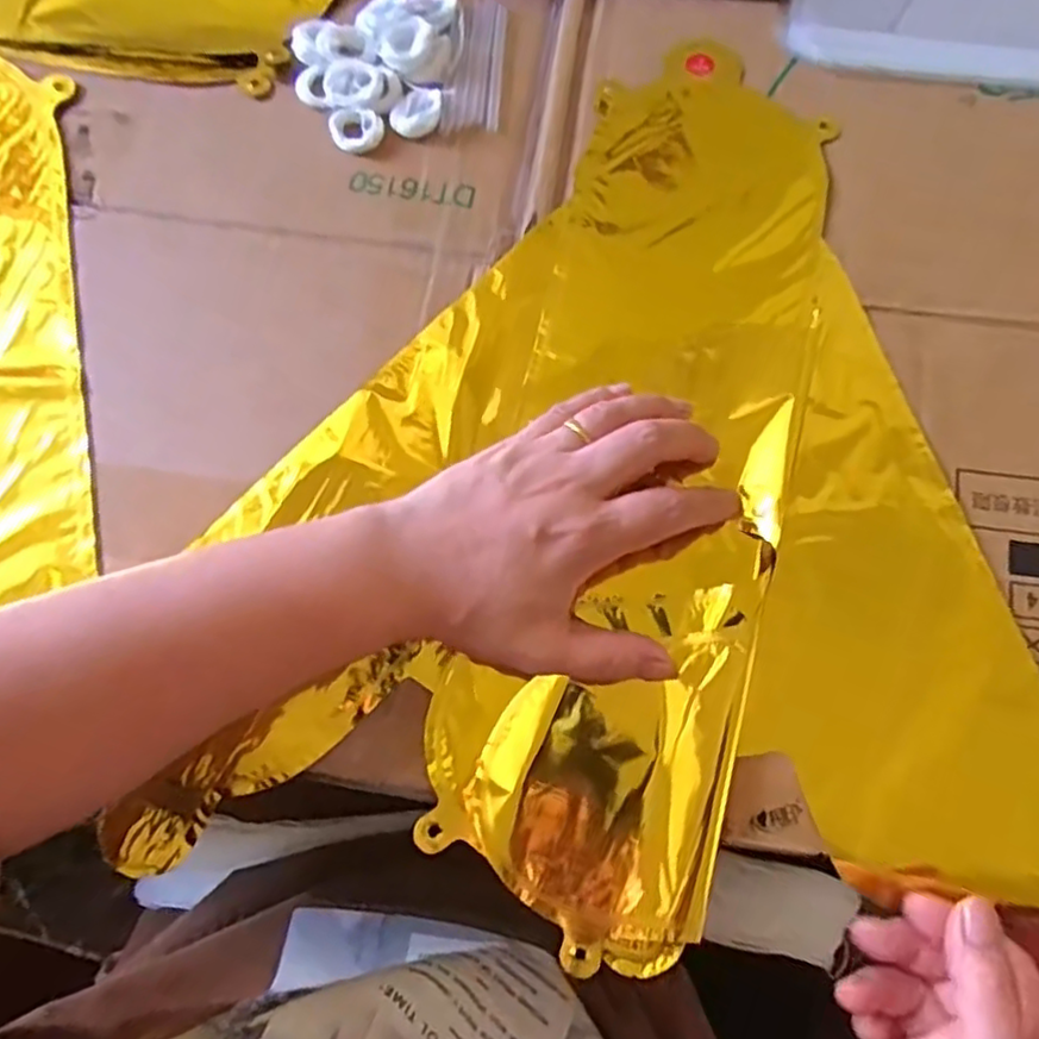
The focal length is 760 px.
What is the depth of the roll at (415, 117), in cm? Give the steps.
Edge pixels: (389, 114), (442, 114)
Physical size ~ 2.7 cm
Apparent size = 442 - 389 = 53 px
Depth = focal length * physical size / apparent size = 760 * 2.7 / 53 = 38.7 cm
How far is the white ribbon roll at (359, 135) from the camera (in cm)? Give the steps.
Edge pixels: (329, 131), (384, 131)
Physical size ~ 2.8 cm
Apparent size = 384 - 329 = 55 px
Depth = focal length * physical size / apparent size = 760 * 2.8 / 55 = 38.7 cm
